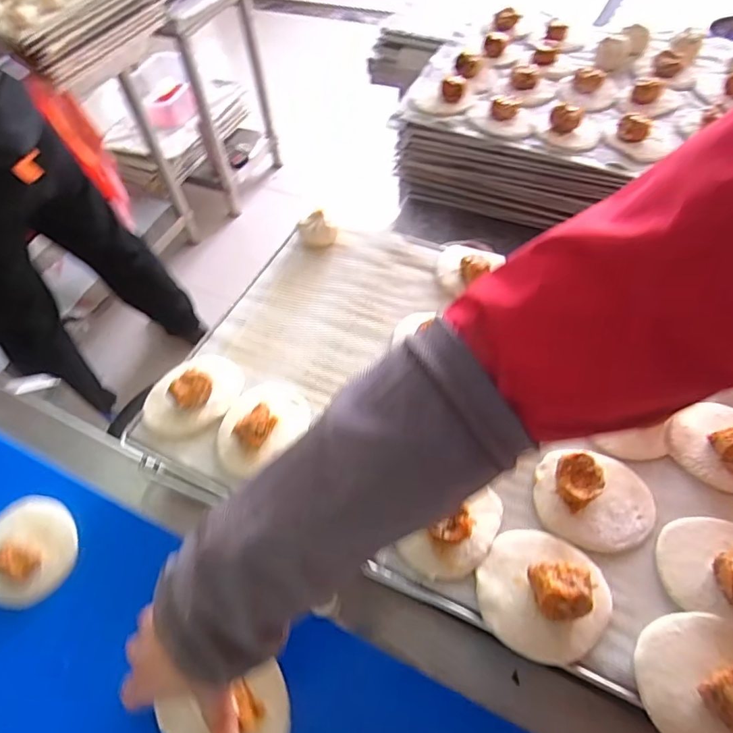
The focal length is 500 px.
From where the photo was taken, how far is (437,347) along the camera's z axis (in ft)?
0.919

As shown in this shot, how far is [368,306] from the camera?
0.592 meters

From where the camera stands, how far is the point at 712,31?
87.6 cm

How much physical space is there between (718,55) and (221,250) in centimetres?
162.7

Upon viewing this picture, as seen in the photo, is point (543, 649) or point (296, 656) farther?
point (296, 656)

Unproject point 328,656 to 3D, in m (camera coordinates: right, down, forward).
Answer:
(-0.033, 0.248, 0.435)

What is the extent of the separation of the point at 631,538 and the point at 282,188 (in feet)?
6.854

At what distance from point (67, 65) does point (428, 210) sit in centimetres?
98.5

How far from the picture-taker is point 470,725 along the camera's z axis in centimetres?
40.9

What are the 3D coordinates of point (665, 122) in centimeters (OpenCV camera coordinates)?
(42.6, -34.8, 69.6)

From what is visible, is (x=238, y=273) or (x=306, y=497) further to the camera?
(x=238, y=273)

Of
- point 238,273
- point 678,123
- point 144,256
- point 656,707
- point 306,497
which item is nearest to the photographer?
point 306,497

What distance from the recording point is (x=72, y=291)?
5.548 ft

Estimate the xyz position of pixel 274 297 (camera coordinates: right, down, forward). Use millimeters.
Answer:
(-115, -87, 611)

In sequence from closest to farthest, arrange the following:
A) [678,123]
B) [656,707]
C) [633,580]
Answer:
1. [656,707]
2. [633,580]
3. [678,123]

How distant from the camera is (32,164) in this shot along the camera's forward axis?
87.9 cm

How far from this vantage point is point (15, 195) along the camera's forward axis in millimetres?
888

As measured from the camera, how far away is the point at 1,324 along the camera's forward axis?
1072mm

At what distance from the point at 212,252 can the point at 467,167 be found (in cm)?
139.9

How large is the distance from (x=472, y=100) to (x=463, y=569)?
69.5cm

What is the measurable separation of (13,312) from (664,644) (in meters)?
1.233

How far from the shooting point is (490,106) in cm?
72.5

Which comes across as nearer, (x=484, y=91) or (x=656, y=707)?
(x=656, y=707)
